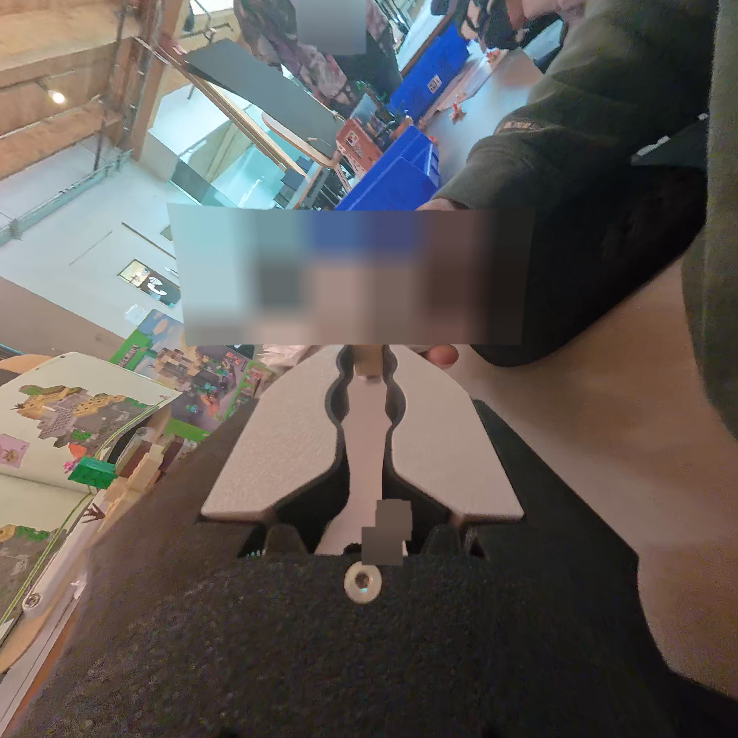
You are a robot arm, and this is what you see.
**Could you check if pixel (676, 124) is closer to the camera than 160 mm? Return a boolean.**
false

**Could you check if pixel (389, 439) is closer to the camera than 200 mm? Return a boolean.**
true

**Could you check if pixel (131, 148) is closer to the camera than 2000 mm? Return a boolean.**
false

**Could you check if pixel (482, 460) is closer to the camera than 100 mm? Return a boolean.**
true

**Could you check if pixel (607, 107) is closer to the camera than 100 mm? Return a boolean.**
false

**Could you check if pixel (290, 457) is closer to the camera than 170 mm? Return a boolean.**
true

